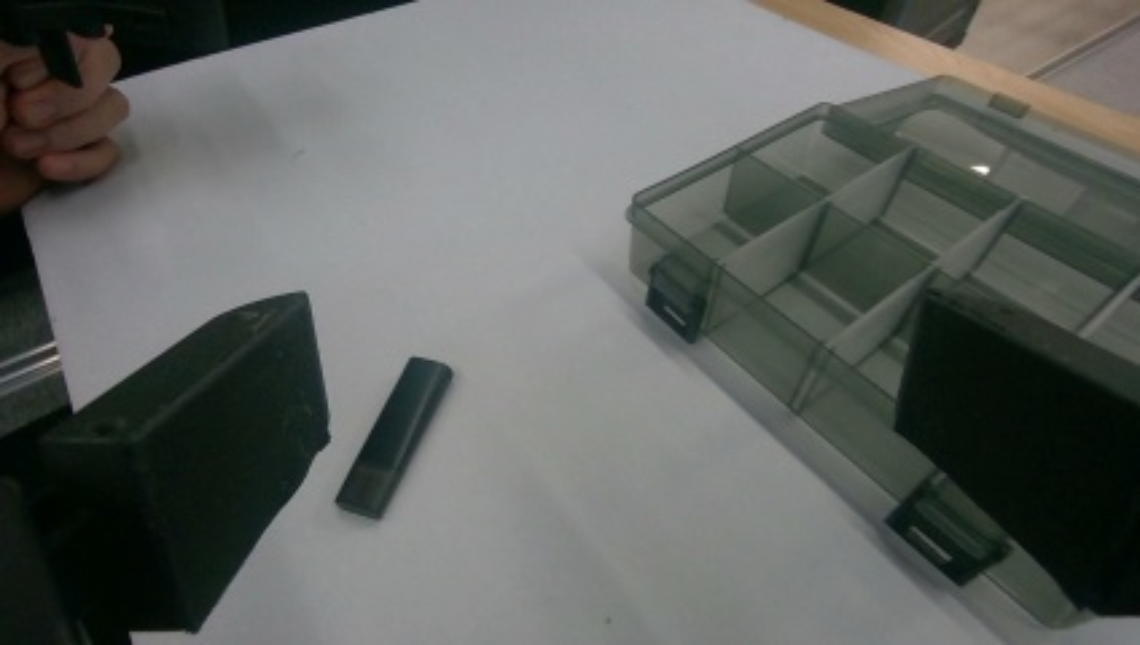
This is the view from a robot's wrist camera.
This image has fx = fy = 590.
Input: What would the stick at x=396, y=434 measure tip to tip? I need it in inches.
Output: 2.4 in
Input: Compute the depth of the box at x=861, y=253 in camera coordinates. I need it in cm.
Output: 23.4 cm
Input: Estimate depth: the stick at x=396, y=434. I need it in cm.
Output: 20.8 cm
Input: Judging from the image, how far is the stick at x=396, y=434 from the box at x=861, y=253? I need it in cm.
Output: 19.3 cm
